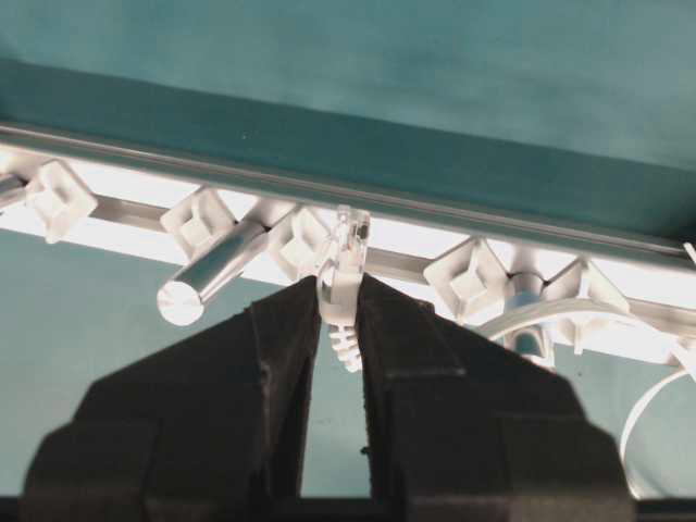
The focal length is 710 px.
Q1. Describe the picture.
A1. A black two-fingered gripper holds a small pale connector in front of a bright metal rail with white diamond-shaped pieces and metal posts, on a teal background.

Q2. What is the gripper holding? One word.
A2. Connector

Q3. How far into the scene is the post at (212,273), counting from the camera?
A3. About 179 mm from the camera.

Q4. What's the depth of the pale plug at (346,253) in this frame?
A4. 155 mm or so.

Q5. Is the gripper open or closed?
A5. The gripper is mostly closed, with its fingers pinched around something.

